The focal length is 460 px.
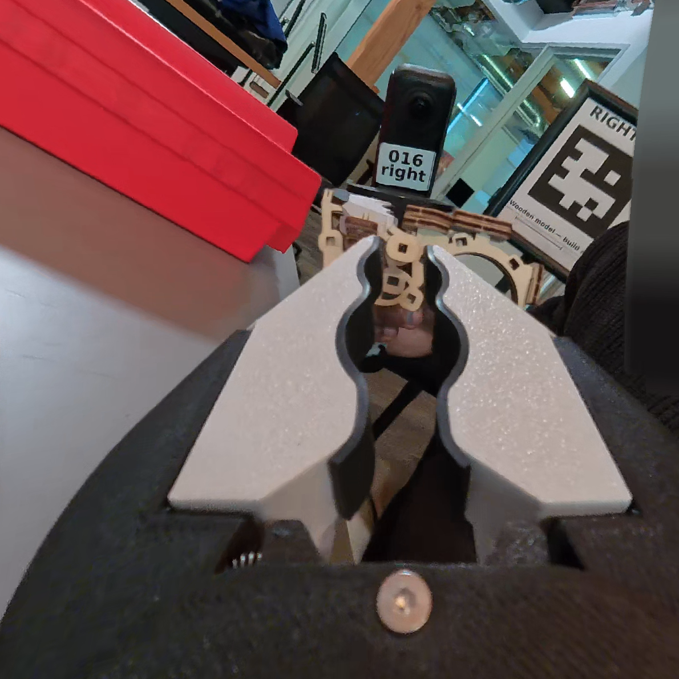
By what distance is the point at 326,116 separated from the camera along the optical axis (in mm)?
2433

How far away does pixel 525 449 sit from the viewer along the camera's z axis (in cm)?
7.0

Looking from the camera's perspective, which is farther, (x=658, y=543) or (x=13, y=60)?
(x=13, y=60)

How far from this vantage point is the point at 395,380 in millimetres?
1255

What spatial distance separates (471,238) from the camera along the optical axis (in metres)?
0.167

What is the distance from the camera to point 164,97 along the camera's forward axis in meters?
0.324

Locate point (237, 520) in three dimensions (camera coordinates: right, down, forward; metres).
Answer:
(-0.013, 0.024, 0.068)

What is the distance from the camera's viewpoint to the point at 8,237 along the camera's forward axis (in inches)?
10.13

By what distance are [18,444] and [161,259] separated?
7.06 inches

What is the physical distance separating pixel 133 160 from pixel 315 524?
1.155 ft

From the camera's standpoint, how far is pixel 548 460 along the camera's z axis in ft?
0.223

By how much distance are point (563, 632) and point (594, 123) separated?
0.883 meters

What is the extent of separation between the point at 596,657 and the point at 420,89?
303 mm

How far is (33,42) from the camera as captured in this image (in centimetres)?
30.3

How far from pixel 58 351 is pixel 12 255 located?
6.6 centimetres

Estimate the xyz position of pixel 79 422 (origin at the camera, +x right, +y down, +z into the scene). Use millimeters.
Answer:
(-97, 29, 201)

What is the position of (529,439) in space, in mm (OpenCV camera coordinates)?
(31, 15, 71)

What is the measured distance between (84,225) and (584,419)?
0.317 metres

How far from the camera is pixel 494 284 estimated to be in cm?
31.4
